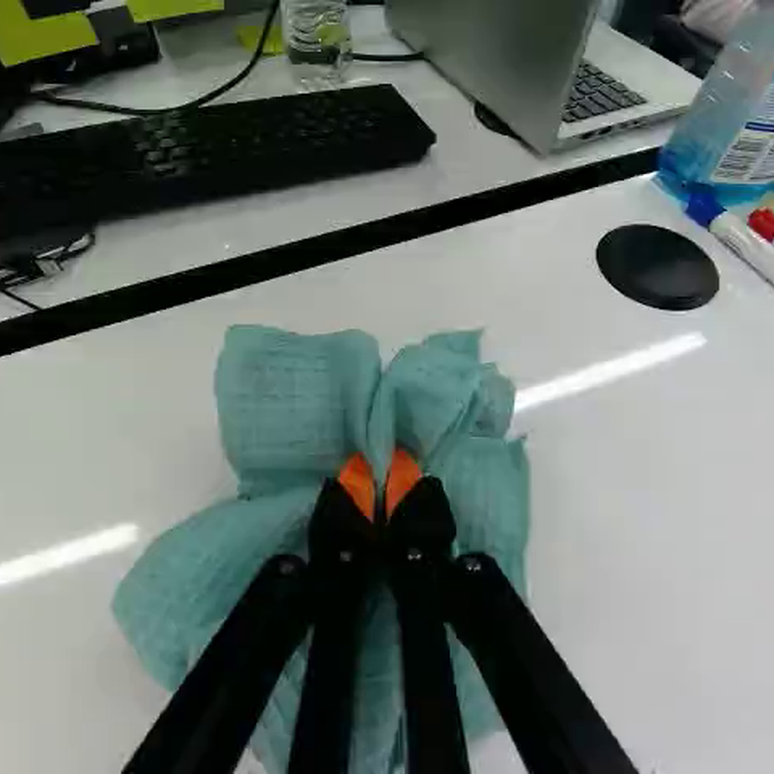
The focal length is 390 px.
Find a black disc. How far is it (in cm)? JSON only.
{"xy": [658, 266], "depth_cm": 29.1}
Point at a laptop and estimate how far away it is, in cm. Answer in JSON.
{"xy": [553, 71], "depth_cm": 29.2}
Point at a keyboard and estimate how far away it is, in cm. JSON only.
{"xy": [95, 173], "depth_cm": 29.8}
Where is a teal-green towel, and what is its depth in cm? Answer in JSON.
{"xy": [307, 402], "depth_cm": 17.1}
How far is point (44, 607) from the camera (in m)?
0.186
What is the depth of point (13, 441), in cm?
22.7
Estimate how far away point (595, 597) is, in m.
0.190
